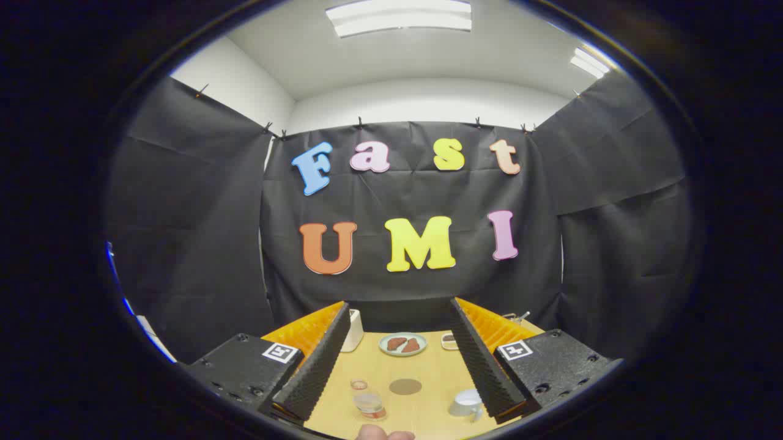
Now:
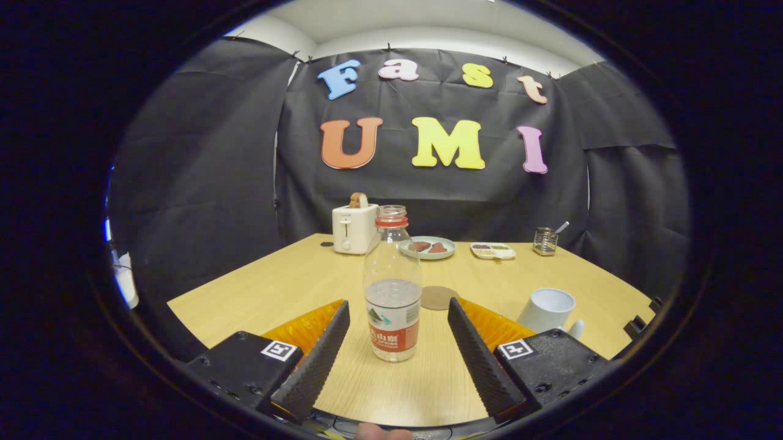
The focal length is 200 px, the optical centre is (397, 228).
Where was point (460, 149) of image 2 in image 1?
[431, 250]
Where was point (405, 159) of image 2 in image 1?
[380, 265]
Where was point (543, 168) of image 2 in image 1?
[513, 253]
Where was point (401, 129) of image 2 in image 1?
[375, 234]
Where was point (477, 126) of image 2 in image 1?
[447, 221]
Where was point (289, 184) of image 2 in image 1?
[278, 281]
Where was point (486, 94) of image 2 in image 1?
[457, 178]
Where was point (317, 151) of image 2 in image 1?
[299, 255]
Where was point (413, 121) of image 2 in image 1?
[386, 224]
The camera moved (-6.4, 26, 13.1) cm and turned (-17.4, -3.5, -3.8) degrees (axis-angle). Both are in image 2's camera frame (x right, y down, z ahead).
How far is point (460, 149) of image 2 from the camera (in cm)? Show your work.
Match in image 1: (431, 250)
Lens distortion: too large to triangulate
Depth by eye ≈ 84.0 cm
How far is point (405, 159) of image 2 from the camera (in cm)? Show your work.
Match in image 1: (380, 265)
Lens distortion: too large to triangulate
Depth by eye ≈ 85.3 cm
